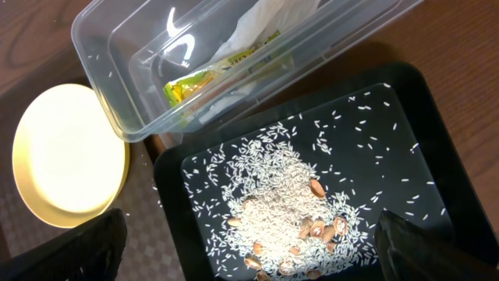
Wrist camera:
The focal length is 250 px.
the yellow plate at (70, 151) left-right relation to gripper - left
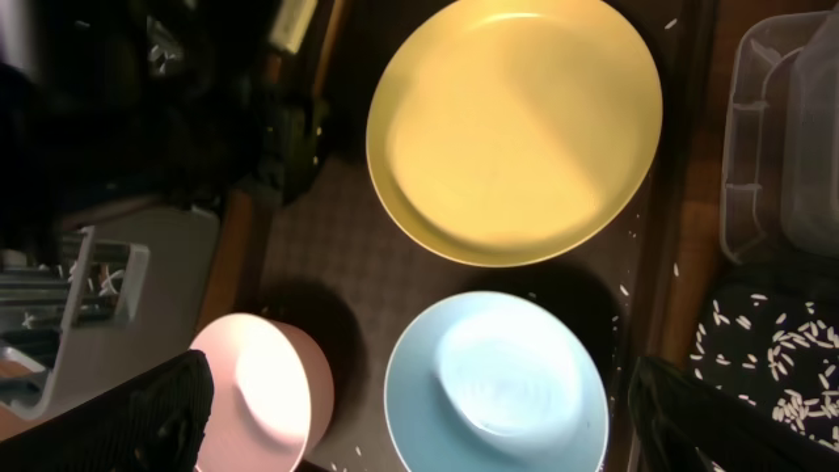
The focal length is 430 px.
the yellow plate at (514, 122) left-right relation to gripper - right
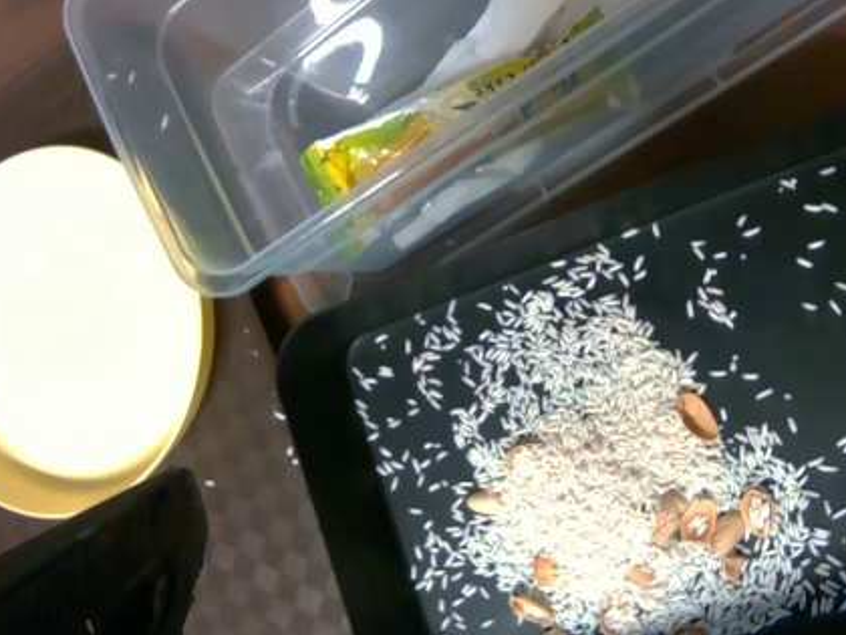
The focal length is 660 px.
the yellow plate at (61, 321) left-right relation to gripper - left
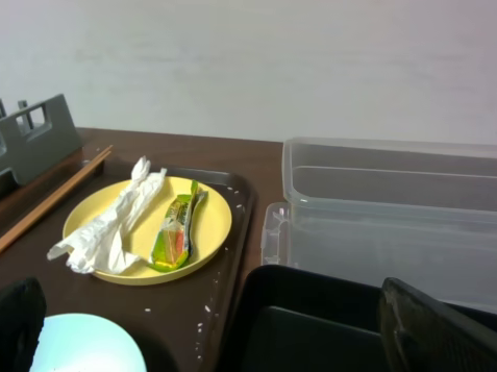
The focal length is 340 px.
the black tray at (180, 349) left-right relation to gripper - left
